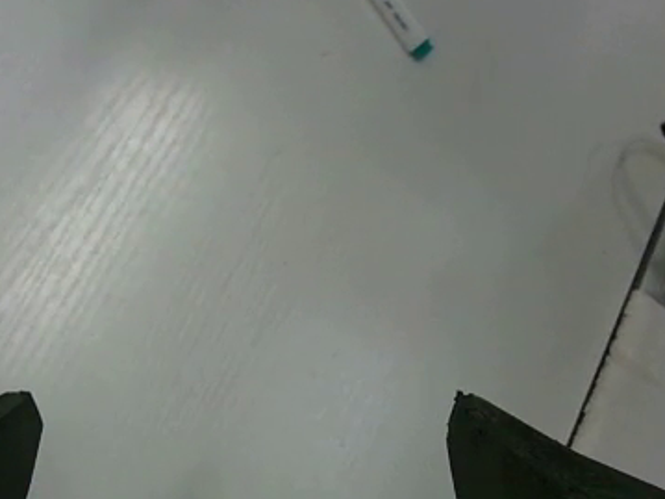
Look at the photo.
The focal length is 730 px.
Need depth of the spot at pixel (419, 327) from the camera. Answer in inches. 15.6 inches
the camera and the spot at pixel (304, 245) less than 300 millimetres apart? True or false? False
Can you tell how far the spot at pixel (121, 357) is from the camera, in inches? 12.9 inches
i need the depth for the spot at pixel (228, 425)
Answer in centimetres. 34.2 centimetres
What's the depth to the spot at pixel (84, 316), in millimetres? 324 millimetres
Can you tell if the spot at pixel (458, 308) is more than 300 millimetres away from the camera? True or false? True
